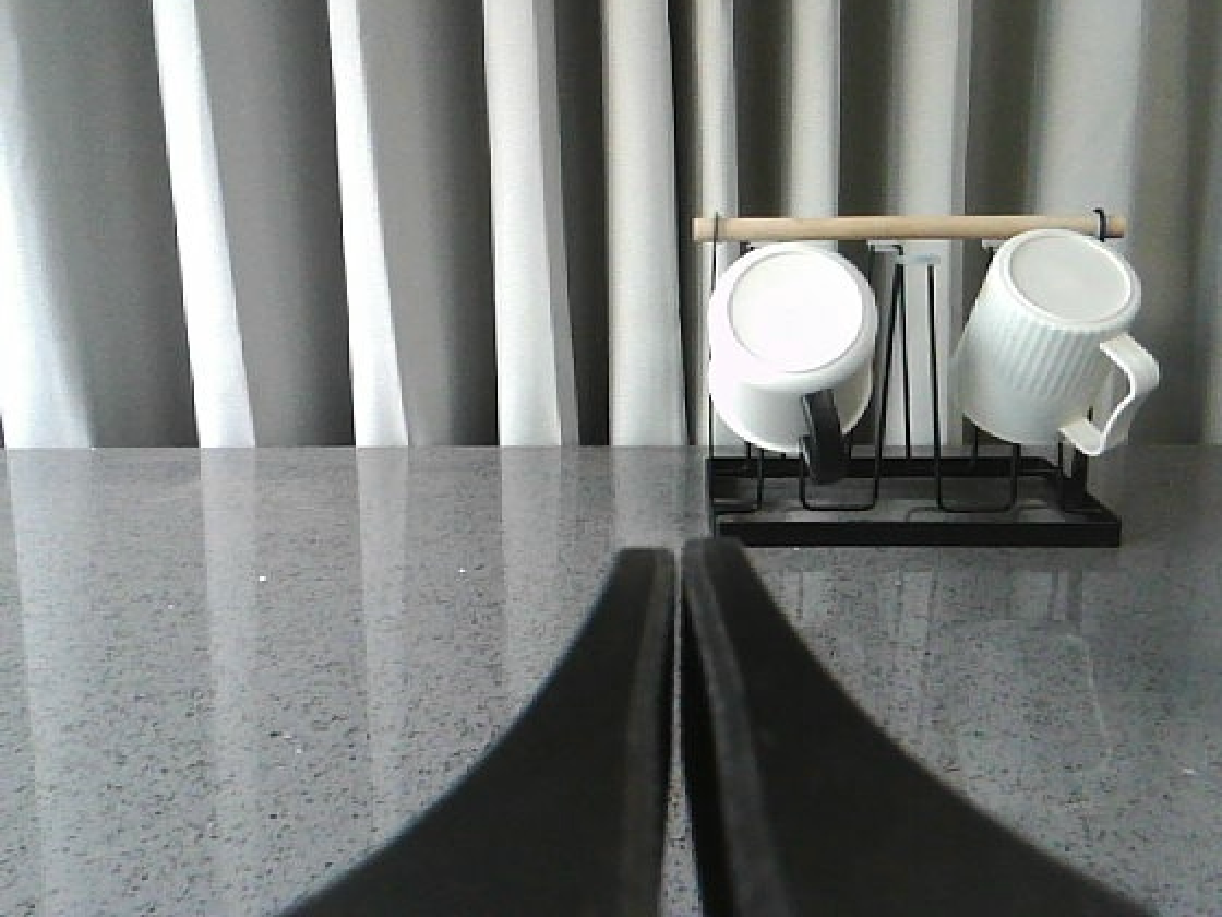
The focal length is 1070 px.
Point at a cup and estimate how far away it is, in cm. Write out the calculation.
Location: (1044, 339)
Opposite edges: (1024, 441), (1106, 248)
Size in pixels = √((1106 − 1024)² + (441 − 248)²) = 210 px
Physical size ≈ 11.4 cm
Distance = focal length × physical size / size in pixels = 1070 × 11.4 / 210 = 58.1 cm
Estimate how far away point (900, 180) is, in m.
0.777
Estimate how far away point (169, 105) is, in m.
0.743
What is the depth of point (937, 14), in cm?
74.7
